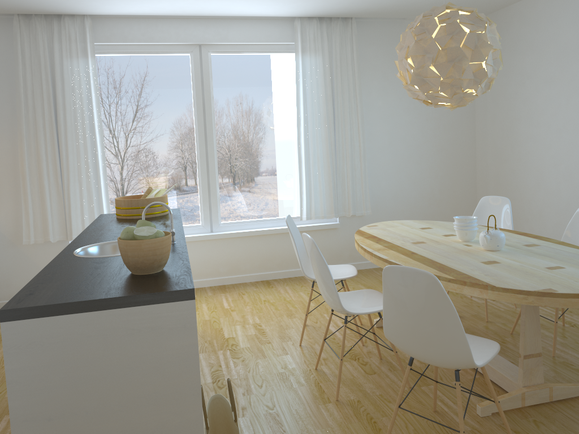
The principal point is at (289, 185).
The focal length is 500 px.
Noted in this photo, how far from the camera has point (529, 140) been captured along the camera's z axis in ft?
16.1

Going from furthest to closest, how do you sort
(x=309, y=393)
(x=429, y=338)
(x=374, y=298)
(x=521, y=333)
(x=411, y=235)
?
(x=411, y=235) → (x=374, y=298) → (x=309, y=393) → (x=521, y=333) → (x=429, y=338)

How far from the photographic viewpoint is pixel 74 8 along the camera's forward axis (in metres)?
4.40

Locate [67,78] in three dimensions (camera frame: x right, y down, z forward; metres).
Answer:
(-2.06, -0.99, 4.64)

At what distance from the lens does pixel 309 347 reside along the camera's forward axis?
3.50 meters

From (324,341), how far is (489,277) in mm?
1136

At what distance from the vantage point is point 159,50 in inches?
194

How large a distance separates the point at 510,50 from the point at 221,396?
448cm

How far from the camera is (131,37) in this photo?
190 inches

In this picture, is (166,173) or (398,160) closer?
(166,173)

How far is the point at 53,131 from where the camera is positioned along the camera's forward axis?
4.63m

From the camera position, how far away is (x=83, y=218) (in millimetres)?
4707

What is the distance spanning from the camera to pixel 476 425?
2.45 m

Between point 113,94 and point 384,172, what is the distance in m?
2.93

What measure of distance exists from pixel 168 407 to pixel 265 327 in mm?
2251

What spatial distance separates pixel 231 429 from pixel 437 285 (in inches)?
43.3

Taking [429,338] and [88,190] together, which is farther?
[88,190]

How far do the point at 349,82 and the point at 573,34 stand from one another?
2.08 meters

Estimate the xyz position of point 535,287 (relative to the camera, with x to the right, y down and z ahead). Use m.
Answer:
(1.10, 0.46, 2.24)

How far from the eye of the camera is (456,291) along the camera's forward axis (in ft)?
7.99

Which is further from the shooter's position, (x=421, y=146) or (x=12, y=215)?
(x=421, y=146)

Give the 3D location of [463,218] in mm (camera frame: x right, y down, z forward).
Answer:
(1123, 217, 3232)

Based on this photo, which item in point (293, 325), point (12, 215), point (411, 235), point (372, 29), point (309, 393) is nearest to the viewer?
point (309, 393)
